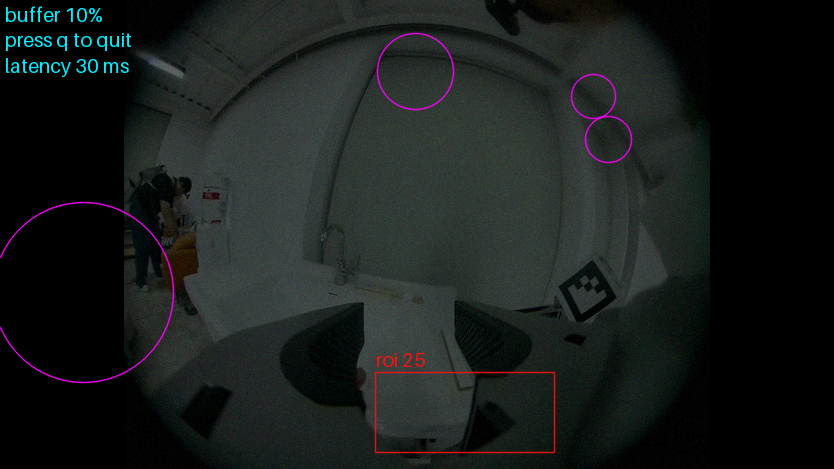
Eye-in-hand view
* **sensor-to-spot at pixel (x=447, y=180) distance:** 27.5in
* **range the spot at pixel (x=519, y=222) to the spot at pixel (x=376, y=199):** 32.9in
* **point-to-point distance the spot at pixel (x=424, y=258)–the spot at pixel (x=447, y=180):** 16.9in
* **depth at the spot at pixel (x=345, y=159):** 27.6in
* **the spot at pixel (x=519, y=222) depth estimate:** 27.6in
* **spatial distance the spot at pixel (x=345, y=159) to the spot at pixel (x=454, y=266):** 34.5in
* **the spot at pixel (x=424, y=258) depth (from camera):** 28.3in
